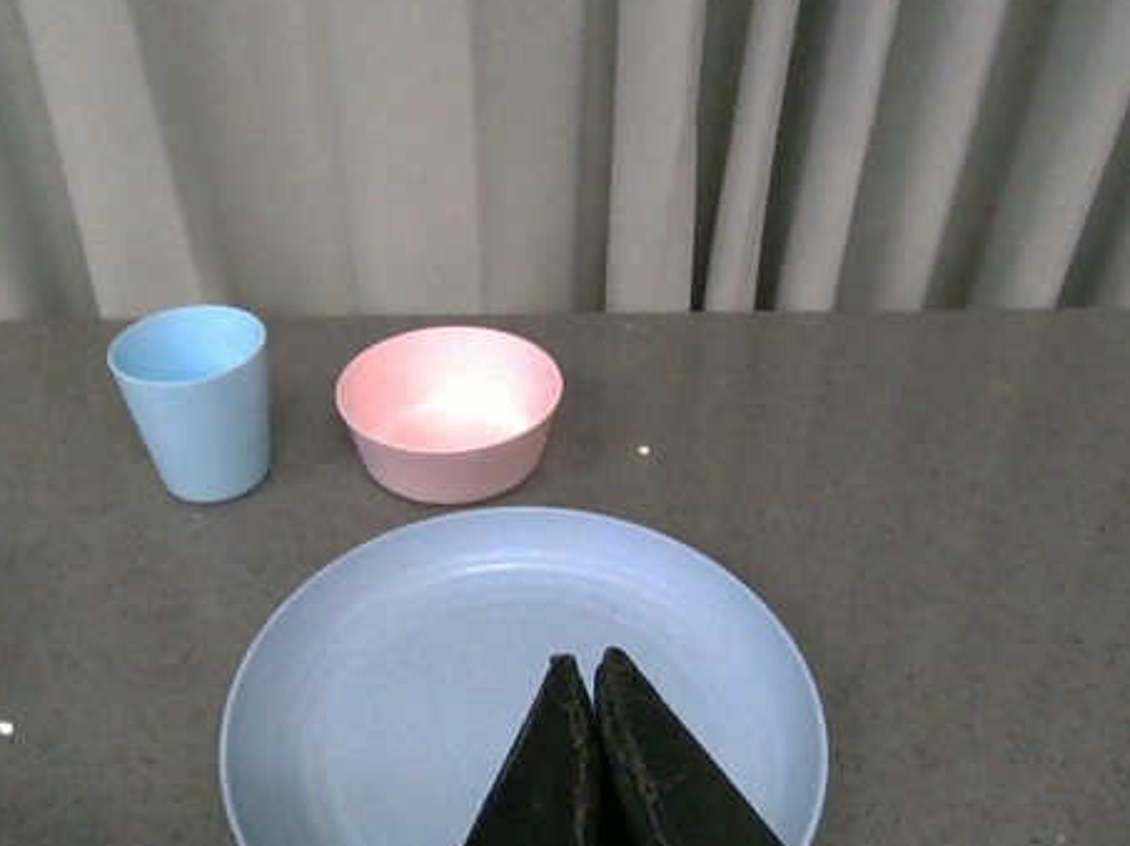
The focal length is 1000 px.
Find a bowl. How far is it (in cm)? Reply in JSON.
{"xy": [447, 408], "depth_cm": 56.1}
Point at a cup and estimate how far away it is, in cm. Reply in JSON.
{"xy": [193, 432], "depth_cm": 47.7}
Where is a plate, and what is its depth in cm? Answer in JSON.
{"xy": [382, 695], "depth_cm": 40.1}
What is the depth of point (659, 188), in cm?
60.9
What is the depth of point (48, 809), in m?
0.37
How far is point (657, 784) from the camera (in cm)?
7.8
